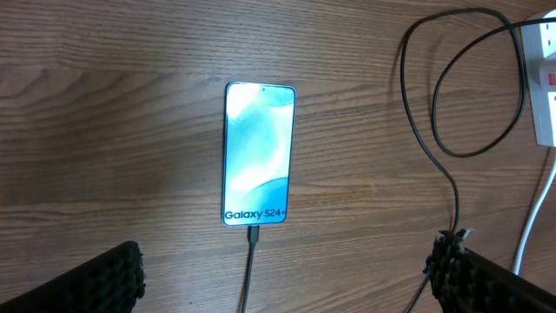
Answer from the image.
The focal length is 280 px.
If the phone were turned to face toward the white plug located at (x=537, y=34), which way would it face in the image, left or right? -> Right.
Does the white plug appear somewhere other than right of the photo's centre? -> No.
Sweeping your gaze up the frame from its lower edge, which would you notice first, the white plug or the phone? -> The phone.
